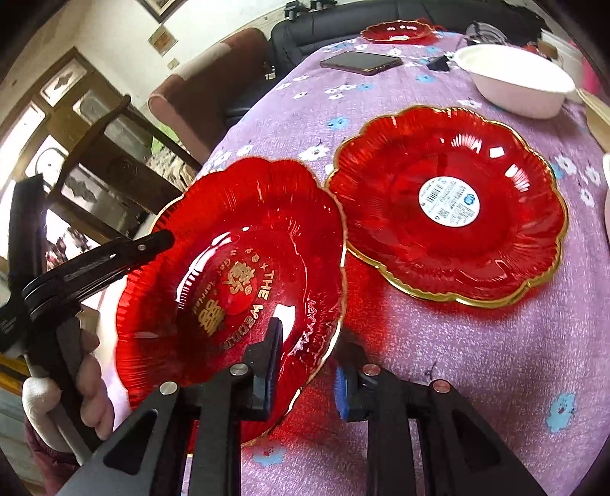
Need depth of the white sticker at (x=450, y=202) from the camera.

128 millimeters

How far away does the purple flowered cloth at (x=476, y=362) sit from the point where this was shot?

87 millimeters

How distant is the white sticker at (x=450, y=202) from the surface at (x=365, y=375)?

122 millimeters

